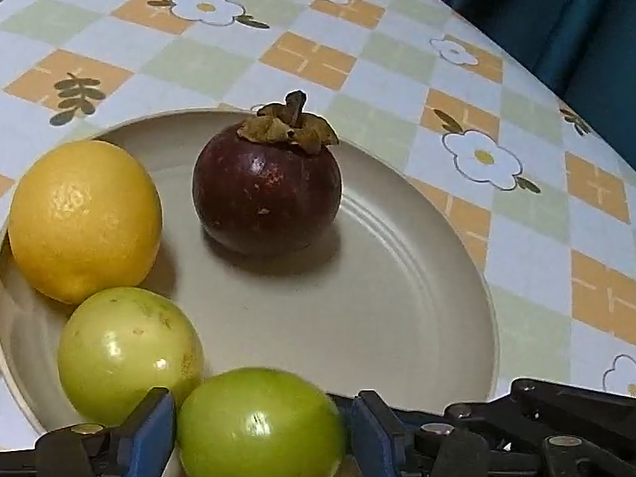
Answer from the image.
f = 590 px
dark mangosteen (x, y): (268, 188)
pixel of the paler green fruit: (130, 355)
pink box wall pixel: no pink box wall visible
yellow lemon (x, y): (85, 221)
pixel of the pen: not visible
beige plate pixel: (431, 330)
